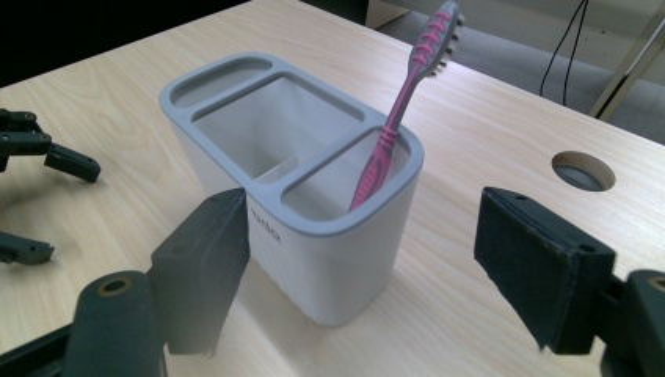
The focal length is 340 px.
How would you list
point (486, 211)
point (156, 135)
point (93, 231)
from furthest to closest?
point (156, 135), point (93, 231), point (486, 211)

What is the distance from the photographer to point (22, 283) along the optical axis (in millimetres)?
243

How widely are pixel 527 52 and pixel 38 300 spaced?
1819mm

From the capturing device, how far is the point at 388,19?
2049 mm

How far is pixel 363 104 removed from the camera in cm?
18.0

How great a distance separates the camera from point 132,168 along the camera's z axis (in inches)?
12.62

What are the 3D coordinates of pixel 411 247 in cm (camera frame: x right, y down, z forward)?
(5.9, 4.4, 25.4)

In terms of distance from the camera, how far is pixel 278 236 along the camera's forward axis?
14.8cm

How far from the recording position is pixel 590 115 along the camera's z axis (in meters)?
1.319

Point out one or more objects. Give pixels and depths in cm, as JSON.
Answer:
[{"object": "holder", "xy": [236, 66], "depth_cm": 22.4}]

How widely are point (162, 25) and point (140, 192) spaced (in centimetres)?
81.5

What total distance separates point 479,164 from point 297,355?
223 millimetres

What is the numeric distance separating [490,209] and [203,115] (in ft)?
0.511

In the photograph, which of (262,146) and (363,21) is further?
(363,21)

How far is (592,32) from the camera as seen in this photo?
115.2 centimetres

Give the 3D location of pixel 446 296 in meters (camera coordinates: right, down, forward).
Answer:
(0.077, 0.072, 0.228)

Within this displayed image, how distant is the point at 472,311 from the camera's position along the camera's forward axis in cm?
22.0

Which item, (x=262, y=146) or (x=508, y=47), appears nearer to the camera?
(x=262, y=146)
